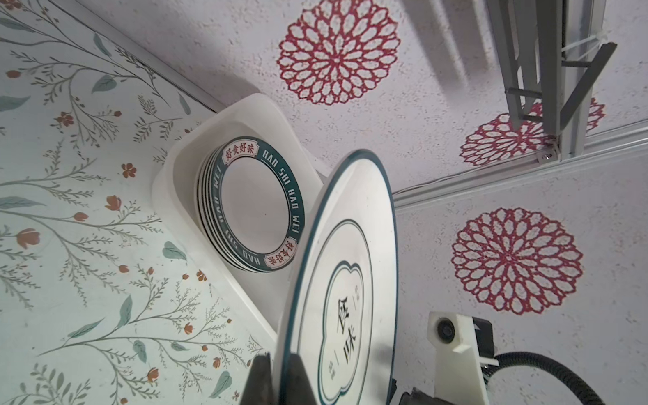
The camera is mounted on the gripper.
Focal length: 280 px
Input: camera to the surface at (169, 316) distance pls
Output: 0.275 m
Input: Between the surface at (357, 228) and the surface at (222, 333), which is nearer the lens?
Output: The surface at (357, 228)
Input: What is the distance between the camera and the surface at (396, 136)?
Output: 0.573 m
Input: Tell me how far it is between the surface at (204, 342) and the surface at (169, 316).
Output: 0.054 m
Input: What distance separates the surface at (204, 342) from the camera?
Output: 0.301 m
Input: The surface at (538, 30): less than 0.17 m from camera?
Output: No
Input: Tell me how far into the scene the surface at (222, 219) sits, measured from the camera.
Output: 0.309 m
